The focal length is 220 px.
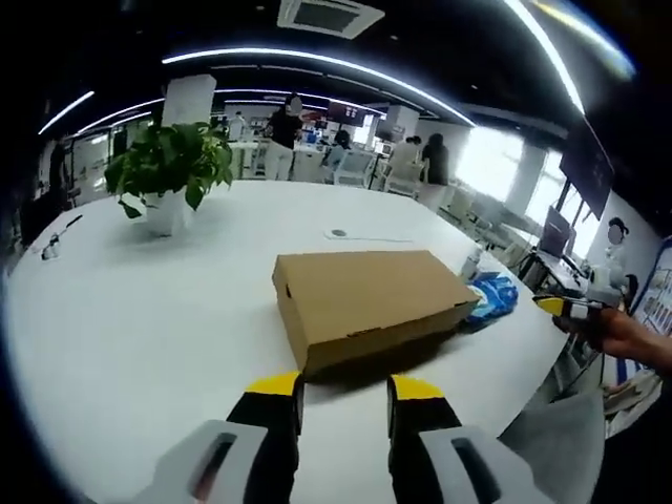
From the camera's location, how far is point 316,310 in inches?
9.19

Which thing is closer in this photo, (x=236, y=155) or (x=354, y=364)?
(x=354, y=364)

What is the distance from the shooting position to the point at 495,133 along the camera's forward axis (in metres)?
3.10

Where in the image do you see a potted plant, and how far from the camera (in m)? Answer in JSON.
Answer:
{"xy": [168, 176], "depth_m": 0.319}

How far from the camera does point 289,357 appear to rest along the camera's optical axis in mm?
274

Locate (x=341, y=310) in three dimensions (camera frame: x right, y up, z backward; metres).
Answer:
(-0.005, -0.041, -0.241)

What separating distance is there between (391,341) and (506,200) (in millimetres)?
4564

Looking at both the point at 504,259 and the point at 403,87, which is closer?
the point at 504,259

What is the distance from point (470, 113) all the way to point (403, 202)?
4361 mm

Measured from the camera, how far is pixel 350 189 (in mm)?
1087

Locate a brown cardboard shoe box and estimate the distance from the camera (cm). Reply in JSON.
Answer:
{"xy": [366, 303], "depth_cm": 25.8}

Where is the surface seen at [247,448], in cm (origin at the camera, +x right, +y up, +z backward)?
(-3.0, -5.3, -4.6)

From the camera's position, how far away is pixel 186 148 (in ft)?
1.04

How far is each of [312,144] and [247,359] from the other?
194.20 inches

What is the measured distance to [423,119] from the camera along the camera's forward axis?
4.32 metres

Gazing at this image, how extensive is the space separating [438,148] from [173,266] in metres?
3.41

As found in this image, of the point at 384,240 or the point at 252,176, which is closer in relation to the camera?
the point at 384,240

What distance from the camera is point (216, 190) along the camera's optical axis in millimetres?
748

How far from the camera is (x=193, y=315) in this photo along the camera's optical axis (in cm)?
28.1

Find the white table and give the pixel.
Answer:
[137,316]
